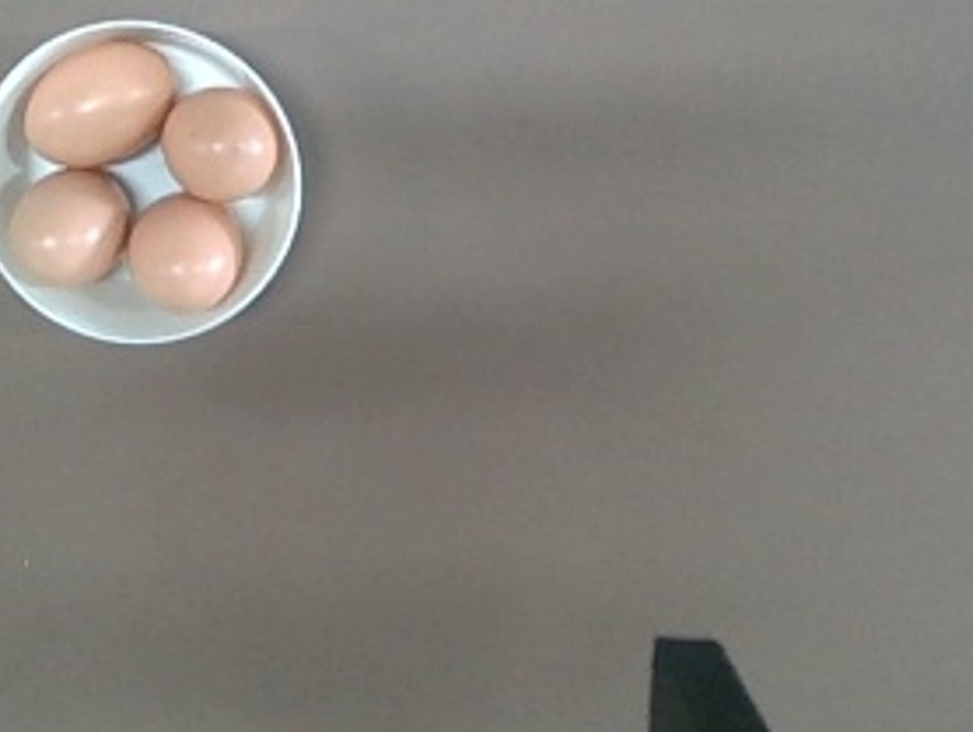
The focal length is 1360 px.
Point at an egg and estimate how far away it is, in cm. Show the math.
Position in the image: (103, 99)
Edges: (26, 123), (172, 86)
Span in the image = √((172 - 26)² + (123 - 86)²) = 151 px
Physical span ≈ 5.4 cm
Distance = focal length × physical span / span in the image = 1360 × 5.4 / 151 = 48.6 cm
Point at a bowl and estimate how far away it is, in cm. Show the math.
Position in the image: (110, 309)
Edges: (134, 22), (134, 344)
Span in the image = 344 - 22 = 322 px
Physical span ≈ 11.9 cm
Distance = focal length × physical span / span in the image = 1360 × 11.9 / 322 = 50.3 cm
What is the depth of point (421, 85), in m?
0.528
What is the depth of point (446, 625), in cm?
57.2
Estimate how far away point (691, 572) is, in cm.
56.9
